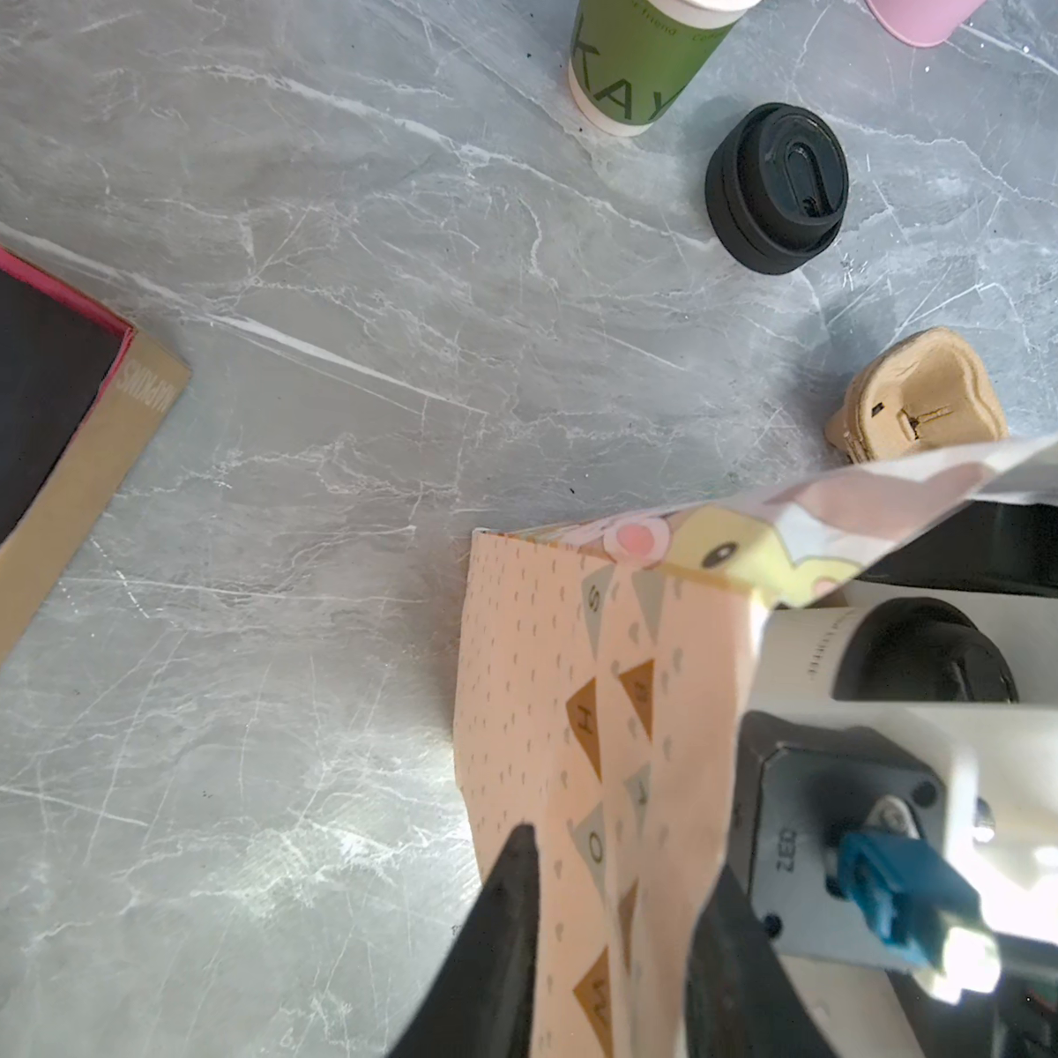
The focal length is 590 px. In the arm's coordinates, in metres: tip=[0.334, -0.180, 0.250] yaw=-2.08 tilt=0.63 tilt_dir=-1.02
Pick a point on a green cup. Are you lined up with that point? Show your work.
Green cup: at (646, 46)
Spot straight below the gripper: (614, 855)
Error right in the image ≈ 0.075 m
Error up in the image ≈ 0.280 m
Image right, in the arm's axes = (cos(yaw), sin(yaw)) = (cos(-2.08), sin(-2.08)) = (-0.487, -0.873)
Image up, in the arm's axes = (-sin(yaw), cos(yaw)) = (0.873, -0.487)
Move = error right × image right + error up × image up = 0.075 × (-0.487, -0.873) + 0.280 × (0.873, -0.487) = (0.208, -0.202) m
Target = tip + move = (0.334, -0.180) + (0.208, -0.202) = (0.542, -0.382) m
Length of the move = √(0.208² + (-0.202)²) = 0.290 m
Lined up (within 0.02 m)? 0.290 ≥ 0.02, so no
